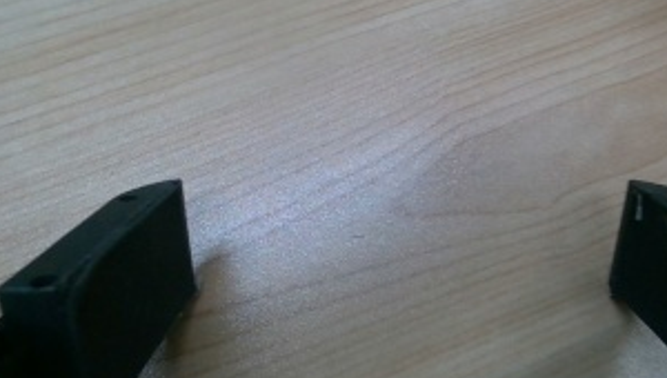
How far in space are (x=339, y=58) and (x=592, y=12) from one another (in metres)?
0.074

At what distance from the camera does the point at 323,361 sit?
0.319ft

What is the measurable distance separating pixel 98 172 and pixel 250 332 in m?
0.054

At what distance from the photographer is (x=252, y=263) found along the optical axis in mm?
106

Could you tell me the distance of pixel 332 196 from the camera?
0.112 m

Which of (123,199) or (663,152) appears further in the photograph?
(663,152)

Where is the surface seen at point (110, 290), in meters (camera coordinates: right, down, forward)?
(-0.030, 0.014, 0.067)

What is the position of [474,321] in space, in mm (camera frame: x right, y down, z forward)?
(29, 27, 99)

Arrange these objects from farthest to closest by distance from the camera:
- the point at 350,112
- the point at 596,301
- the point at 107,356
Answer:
1. the point at 350,112
2. the point at 596,301
3. the point at 107,356

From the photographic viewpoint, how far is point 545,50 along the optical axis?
12.8 centimetres

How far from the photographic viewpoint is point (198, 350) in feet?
0.325

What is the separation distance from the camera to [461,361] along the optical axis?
0.096 metres

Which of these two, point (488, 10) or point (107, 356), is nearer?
point (107, 356)

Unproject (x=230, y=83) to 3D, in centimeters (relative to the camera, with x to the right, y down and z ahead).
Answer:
(-2.7, -2.8, 12.6)

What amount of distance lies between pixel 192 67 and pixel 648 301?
115mm

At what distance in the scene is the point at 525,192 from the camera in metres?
0.111

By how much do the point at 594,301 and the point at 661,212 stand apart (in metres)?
0.031

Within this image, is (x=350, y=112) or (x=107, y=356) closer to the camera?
(x=107, y=356)

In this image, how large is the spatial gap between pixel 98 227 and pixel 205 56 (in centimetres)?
7.0

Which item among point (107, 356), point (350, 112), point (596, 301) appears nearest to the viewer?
point (107, 356)

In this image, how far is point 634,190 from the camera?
83mm

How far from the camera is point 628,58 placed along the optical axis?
0.413 feet

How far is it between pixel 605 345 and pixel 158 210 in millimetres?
90
